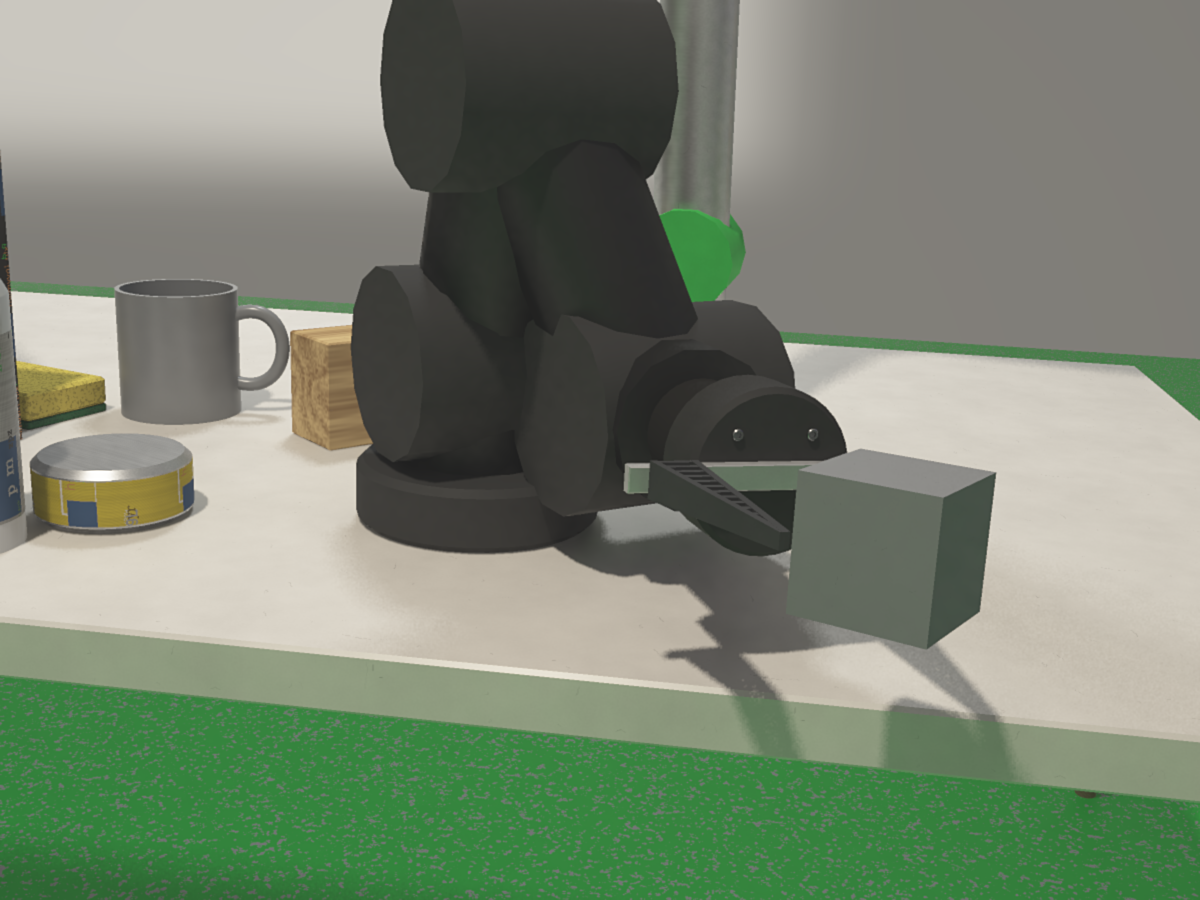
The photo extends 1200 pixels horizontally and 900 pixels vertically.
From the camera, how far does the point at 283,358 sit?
0.964 meters

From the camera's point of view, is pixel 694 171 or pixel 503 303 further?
pixel 694 171

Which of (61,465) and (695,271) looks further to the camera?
(695,271)

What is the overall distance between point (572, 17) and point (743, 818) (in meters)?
1.323

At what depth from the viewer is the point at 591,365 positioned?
0.647m

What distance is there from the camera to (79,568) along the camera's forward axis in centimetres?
66.7

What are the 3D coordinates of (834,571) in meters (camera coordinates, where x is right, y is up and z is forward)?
(0.079, -0.041, 0.455)

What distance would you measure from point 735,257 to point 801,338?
167.68 inches

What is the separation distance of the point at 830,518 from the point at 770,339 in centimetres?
25.7

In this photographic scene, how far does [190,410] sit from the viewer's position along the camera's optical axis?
0.937 meters

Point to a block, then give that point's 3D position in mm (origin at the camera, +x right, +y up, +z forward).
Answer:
(890, 545), at (95, -31, 442)

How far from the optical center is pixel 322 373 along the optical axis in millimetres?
881

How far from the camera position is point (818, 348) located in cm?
130.8

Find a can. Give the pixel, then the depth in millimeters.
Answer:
(112, 483), 707 millimeters

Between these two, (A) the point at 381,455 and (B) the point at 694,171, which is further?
(B) the point at 694,171

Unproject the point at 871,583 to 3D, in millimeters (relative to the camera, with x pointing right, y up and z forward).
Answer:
(90, -44, 448)

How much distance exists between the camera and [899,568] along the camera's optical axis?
0.441 metres

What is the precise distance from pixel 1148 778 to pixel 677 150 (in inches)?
19.45

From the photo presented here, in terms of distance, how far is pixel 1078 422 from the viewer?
1055mm
